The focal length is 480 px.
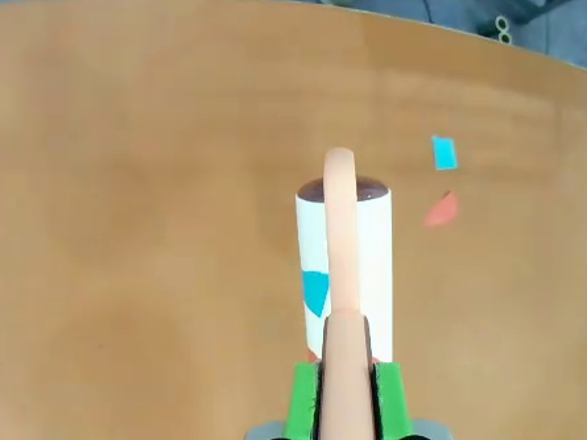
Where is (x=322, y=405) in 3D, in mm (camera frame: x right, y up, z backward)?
(7, -49, -121)

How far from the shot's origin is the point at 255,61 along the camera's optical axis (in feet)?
1.12

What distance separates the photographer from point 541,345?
44.7cm

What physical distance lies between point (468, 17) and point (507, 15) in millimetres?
169

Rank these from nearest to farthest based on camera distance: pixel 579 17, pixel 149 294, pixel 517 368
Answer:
pixel 149 294 < pixel 517 368 < pixel 579 17

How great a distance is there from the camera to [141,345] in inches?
12.94

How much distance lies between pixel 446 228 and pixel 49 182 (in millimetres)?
318

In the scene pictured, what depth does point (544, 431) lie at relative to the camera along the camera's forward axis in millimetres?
464

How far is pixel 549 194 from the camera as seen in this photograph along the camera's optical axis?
436mm

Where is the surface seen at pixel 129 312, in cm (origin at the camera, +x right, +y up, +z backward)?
(-11.8, -6.4, -32.5)

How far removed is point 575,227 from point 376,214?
0.39m

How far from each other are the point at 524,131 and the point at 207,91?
0.970 feet

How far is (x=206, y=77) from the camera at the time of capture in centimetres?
33.3

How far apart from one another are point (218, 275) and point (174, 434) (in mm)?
130

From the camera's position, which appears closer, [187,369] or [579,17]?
[187,369]

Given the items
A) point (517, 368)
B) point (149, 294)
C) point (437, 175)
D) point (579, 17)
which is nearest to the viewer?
point (149, 294)

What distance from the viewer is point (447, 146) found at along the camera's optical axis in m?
0.39

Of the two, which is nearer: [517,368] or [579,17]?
[517,368]

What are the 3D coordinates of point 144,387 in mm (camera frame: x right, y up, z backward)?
(-113, -122, -330)

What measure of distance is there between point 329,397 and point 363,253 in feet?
0.20

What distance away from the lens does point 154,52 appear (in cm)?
32.1

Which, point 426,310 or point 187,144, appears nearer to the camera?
point 187,144

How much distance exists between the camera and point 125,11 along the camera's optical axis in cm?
31.3
